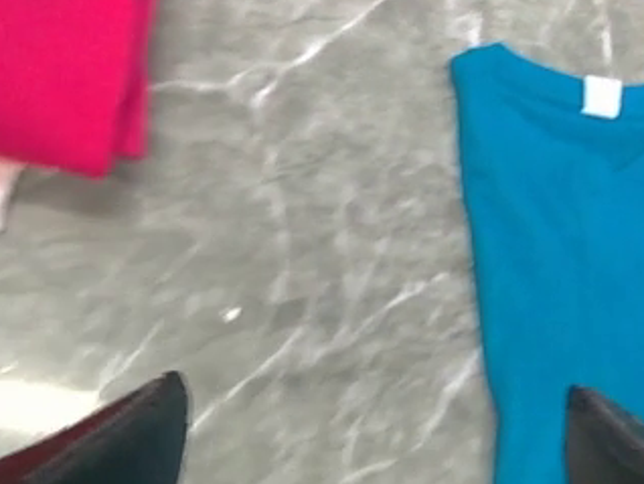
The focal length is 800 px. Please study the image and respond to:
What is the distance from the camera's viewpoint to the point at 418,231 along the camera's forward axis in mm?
442

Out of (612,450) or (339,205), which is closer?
(612,450)

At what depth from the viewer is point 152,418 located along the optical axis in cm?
13.2

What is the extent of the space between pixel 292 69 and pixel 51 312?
0.594 feet

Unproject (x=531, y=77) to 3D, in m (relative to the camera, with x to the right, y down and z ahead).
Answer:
(0.129, -0.100, 0.485)

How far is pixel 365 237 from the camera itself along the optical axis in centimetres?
43.2

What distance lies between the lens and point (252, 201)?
419mm

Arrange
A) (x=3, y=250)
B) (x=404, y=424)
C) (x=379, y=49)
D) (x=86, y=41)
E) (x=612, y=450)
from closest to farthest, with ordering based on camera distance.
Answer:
(x=612, y=450) → (x=86, y=41) → (x=3, y=250) → (x=404, y=424) → (x=379, y=49)

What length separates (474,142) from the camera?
460mm

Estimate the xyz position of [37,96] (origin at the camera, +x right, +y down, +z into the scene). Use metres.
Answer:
(-0.111, -0.057, 0.329)

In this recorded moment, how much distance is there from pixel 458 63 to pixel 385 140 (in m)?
0.068

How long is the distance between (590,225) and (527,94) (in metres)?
0.089

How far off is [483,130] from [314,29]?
111 millimetres

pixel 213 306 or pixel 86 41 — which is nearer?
pixel 86 41

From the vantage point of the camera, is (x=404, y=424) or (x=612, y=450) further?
(x=404, y=424)

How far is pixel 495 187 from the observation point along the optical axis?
45.6cm

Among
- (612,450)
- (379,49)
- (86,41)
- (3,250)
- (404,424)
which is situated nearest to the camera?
(612,450)

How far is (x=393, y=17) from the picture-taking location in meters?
0.476

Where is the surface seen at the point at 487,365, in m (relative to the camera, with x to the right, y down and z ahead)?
(0.091, 0.068, 0.428)

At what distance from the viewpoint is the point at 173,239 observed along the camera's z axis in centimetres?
40.2

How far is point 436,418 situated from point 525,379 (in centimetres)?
5.6

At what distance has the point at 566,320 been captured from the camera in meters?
0.446

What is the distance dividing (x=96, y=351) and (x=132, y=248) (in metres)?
0.053
